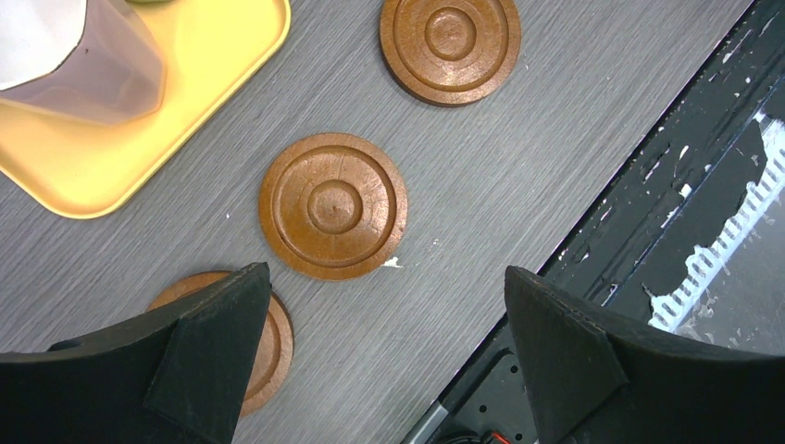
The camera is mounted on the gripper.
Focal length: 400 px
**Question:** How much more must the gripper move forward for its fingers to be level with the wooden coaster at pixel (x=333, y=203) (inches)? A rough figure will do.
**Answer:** 5 inches

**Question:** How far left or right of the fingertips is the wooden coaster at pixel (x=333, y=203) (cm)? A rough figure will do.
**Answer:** Left by 4 centimeters

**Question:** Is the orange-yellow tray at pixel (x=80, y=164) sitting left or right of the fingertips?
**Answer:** Left

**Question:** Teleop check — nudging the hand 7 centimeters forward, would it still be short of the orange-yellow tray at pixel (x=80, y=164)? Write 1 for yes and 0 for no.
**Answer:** 1

